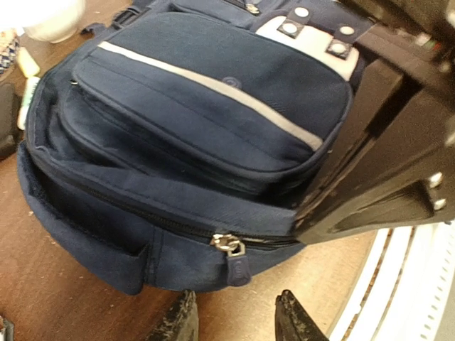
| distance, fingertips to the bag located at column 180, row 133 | 0.096 metres. |
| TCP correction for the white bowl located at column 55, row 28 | 0.275 metres left and 0.194 metres up. |
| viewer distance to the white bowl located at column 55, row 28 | 0.245 metres. |
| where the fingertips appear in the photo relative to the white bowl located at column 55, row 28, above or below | Below. |
